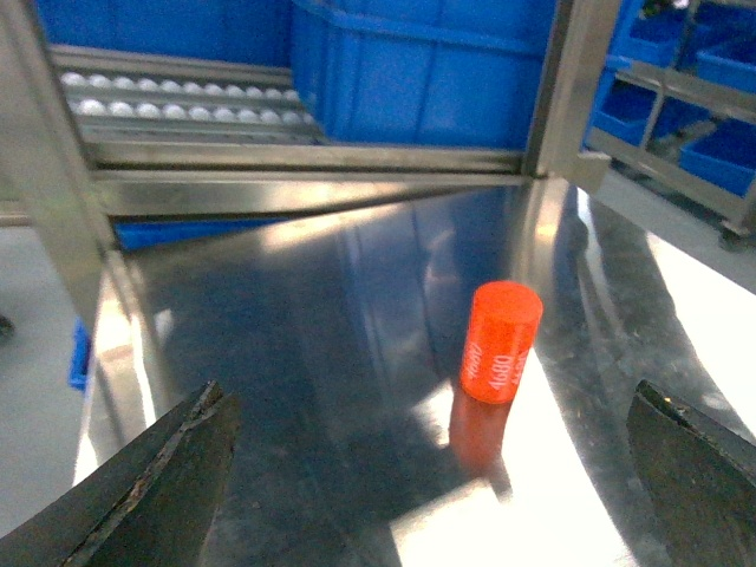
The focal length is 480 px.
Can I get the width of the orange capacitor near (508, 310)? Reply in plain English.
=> Close to 4.3 centimetres.
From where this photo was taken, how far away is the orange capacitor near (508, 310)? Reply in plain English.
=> 32.1 centimetres, roughly.
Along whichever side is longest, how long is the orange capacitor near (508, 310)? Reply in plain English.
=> Best guess, 9.3 centimetres.
